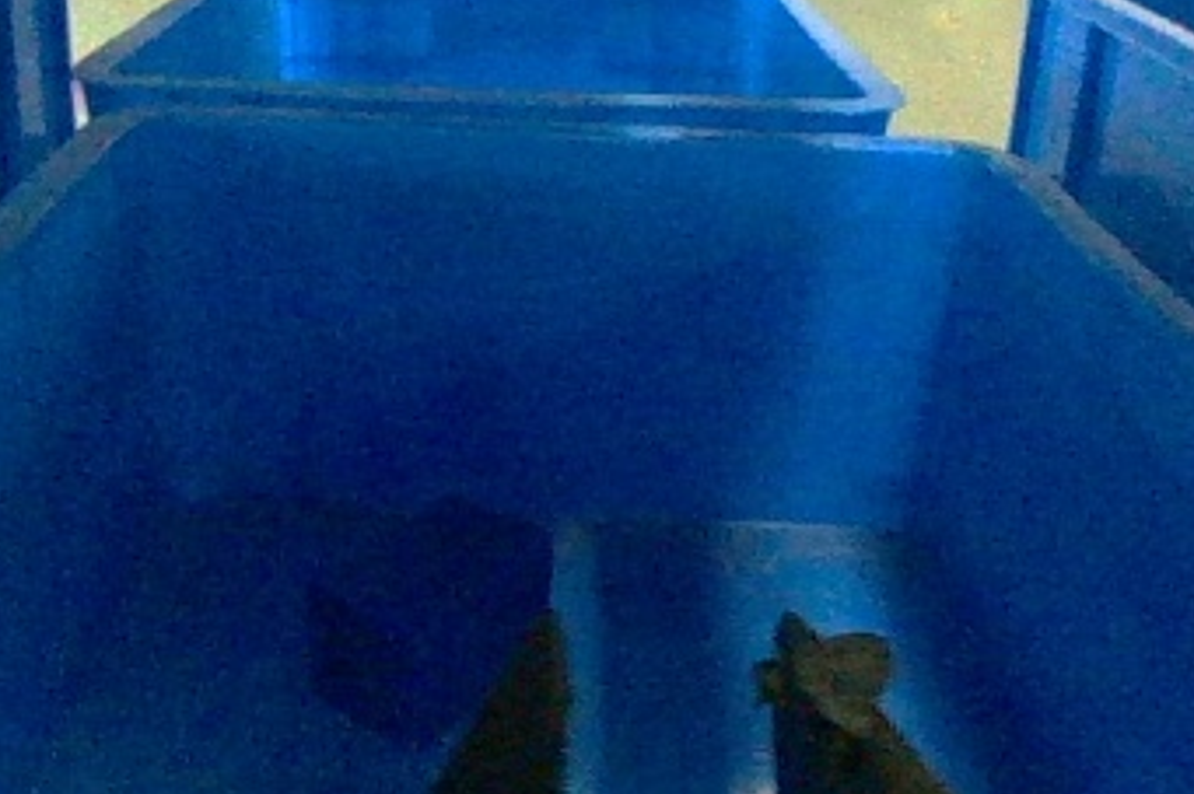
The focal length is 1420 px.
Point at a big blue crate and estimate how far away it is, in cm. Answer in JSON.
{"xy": [421, 29], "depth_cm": 92.8}
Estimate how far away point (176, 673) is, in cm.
46.0
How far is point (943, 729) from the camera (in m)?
0.452
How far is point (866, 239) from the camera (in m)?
0.505
